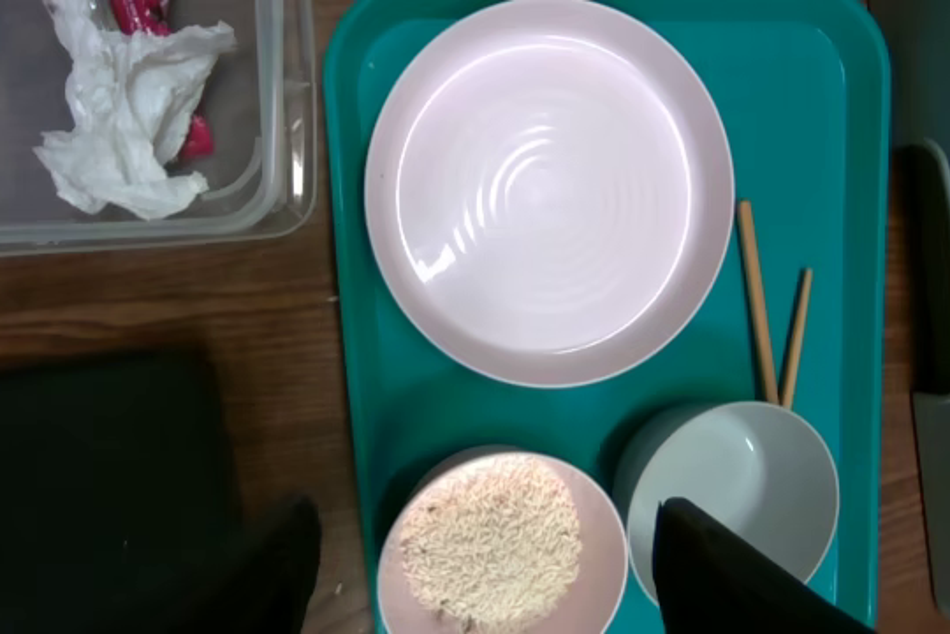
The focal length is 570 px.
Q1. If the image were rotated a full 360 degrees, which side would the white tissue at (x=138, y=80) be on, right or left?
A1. Left

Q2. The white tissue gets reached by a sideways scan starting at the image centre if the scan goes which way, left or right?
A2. Left

